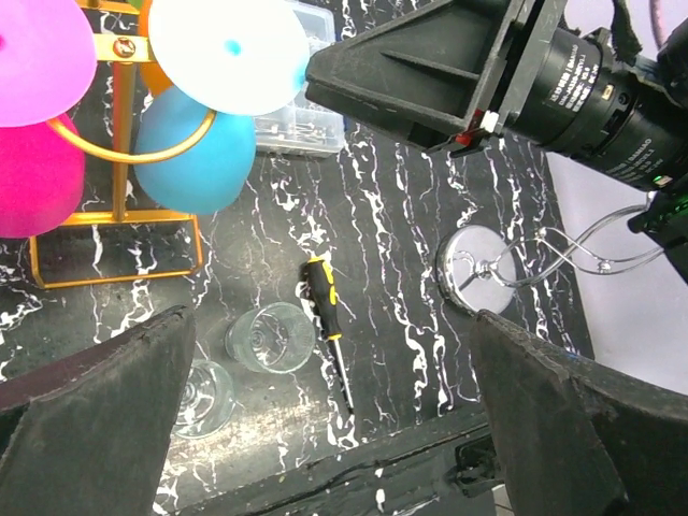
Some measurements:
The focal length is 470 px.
between the point at (221, 45) and the point at (305, 357) which is further from camera
Answer:
Farther: the point at (305, 357)
The point at (655, 348) nearer to the lens than the point at (72, 337)?
Answer:
No.
Under 2000 mm from the camera, the point at (541, 215)?
Answer:
Yes.
Is the gap between the camera and the point at (237, 72) smaller than 100 mm?
Answer:
No.
Report the depth value at the point at (395, 51). A rough figure will do.
Answer:
Estimated at 220 mm.
